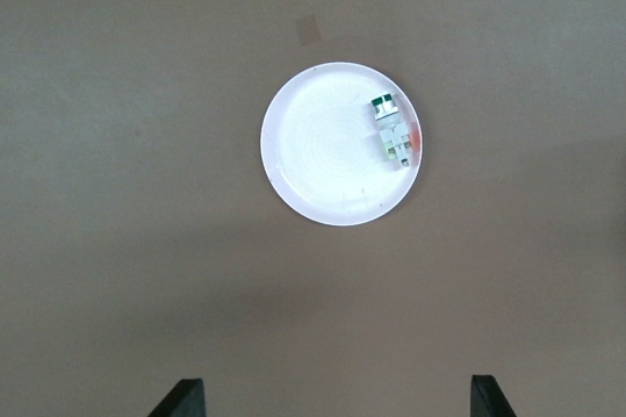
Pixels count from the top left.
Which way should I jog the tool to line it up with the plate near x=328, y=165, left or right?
left
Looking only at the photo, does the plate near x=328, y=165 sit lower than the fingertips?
no
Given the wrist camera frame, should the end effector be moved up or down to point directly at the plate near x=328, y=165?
up
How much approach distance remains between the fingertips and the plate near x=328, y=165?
38.0 cm
